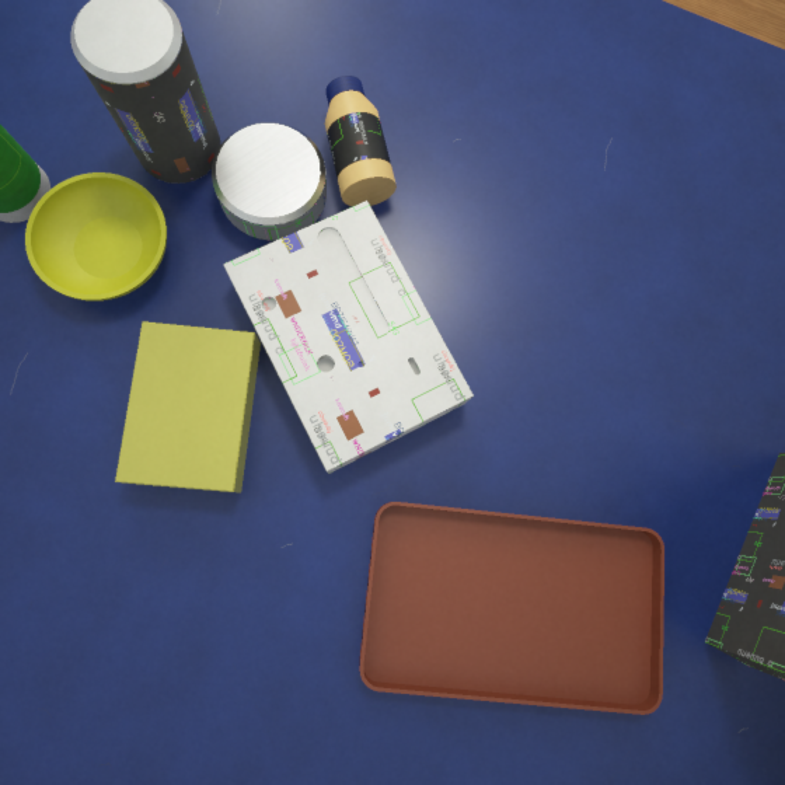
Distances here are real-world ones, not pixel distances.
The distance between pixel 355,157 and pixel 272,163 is 6 cm.
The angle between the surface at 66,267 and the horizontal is 32 deg.
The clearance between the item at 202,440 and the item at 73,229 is 3 cm.
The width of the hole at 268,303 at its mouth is 1 cm.
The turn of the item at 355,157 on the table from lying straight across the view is 77 deg.
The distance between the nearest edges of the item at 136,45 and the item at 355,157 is 8 cm.
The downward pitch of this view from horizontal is 79 deg.
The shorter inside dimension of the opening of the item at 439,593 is 12 cm.
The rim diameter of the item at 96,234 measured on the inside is 9 cm.
